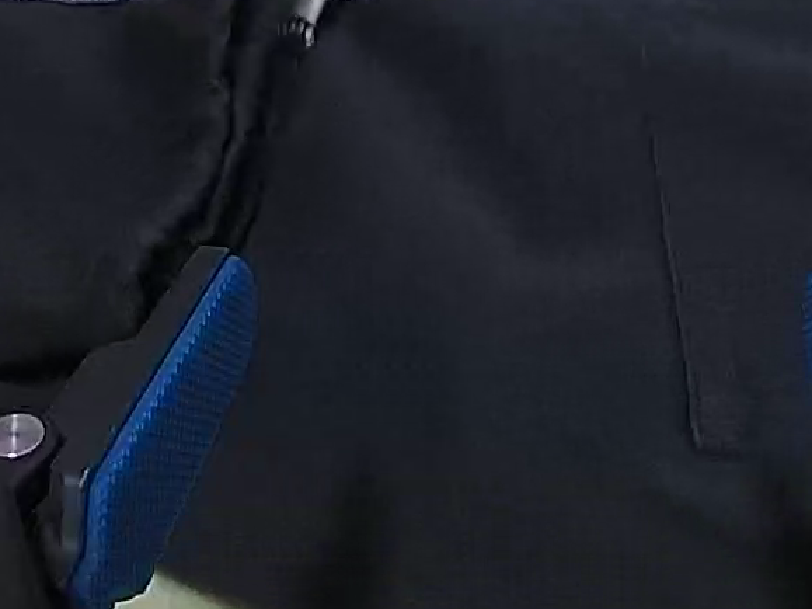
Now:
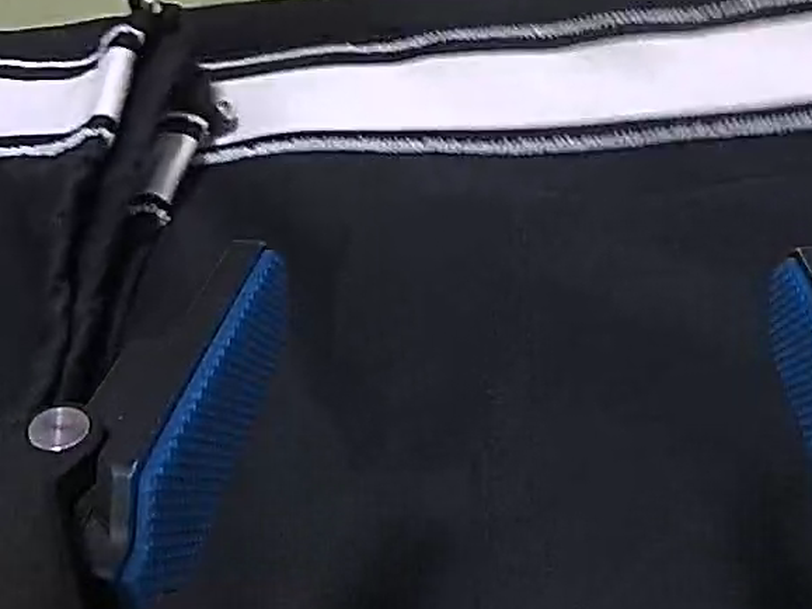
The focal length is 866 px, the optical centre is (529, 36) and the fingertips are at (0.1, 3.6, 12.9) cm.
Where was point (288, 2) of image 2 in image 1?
out of view
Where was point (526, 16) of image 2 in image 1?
out of view
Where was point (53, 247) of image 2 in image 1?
[211, 50]
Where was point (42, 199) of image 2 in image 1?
[194, 8]
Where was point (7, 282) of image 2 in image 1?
[139, 107]
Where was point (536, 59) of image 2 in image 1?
out of view
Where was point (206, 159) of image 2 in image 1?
out of view
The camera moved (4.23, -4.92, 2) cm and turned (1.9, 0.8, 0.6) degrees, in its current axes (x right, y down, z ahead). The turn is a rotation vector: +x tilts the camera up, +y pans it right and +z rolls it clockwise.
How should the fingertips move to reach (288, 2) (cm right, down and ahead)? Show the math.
Same point in image 1: out of view, so can't triangulate
Depth ~ 32.7 cm
Right of the camera ~ -9.4 cm
Down from the camera ~ -1.3 cm
Offset = (right, down, depth) - fingertips = (-9.4, -1.3, 32.7) - (0.1, 3.6, 12.9) = (-9.5, -4.9, 19.8) cm
If I closed now, would that point be between the fingertips? no
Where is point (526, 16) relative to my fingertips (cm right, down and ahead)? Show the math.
Same point in image 1: out of view, so can't triangulate
Depth ~ 29.4 cm
Right of the camera = (x - centre x) * depth / focal length = (526 - 529) * 29.4 / 866 = -0.1 cm
Down from the camera = (y - centre y) * depth / focal length = (16 - 36) * 29.4 / 866 = -0.7 cm
Offset = (right, down, depth) - fingertips = (-0.1, -0.7, 29.4) - (0.1, 3.6, 12.9) = (-0.2, -4.3, 16.5) cm
If I closed now, would that point be between the fingertips? no
